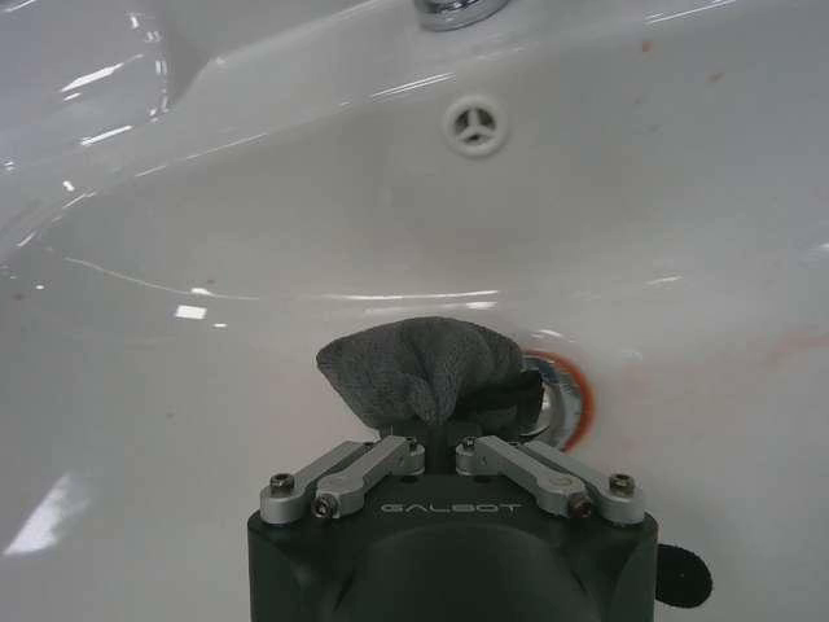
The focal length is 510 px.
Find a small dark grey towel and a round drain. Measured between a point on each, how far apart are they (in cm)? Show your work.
Small dark grey towel: at (404, 369), depth: about 21.2 cm
Round drain: at (473, 119), depth: about 21.7 cm
Gap in the image plane: about 11.1 cm
Depth gap = 21.7 - 21.2 = 0.5 cm
Straight-line distance = sqrt(gap in the image plane^2 + depth gap^2) = sqrt(11.1^2 + 0.5^2) = 11.1 cm
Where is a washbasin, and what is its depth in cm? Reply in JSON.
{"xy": [628, 220], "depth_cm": 22.8}
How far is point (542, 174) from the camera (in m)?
0.23
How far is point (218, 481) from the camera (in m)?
0.27
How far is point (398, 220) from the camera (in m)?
0.26
